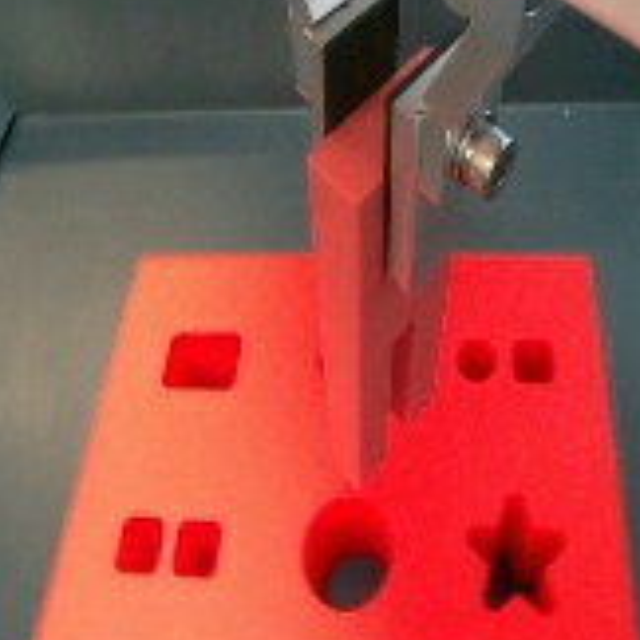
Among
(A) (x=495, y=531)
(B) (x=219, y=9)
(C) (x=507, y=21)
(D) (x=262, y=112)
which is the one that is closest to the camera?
(C) (x=507, y=21)

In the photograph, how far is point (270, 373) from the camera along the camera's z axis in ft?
0.939

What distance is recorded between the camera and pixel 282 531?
0.251m

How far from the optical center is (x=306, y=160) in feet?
1.381

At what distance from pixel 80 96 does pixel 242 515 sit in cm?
31.6

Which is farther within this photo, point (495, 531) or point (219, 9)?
point (219, 9)

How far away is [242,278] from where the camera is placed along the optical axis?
314 millimetres

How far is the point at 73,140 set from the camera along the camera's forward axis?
0.464 meters

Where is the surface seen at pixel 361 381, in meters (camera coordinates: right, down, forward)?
(0.011, 0.012, 0.165)

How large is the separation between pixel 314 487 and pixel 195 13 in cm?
27.7

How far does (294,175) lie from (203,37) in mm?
97

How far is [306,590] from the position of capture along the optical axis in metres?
0.239

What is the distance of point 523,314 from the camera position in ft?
0.926

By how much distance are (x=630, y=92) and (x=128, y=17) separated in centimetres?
34.0

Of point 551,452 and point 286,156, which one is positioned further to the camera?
point 286,156

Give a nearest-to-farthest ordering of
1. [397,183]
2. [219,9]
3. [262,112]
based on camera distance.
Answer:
1. [397,183]
2. [219,9]
3. [262,112]

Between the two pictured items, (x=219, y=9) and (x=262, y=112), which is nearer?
(x=219, y=9)

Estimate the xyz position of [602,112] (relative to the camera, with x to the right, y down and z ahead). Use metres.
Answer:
(0.189, -0.104, 0.405)

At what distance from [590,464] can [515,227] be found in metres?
0.153

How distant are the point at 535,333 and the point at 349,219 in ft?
0.569

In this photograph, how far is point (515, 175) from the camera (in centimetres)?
38.9

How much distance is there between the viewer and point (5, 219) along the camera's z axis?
434mm

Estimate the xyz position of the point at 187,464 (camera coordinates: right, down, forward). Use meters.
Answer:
(-0.057, 0.047, 0.271)
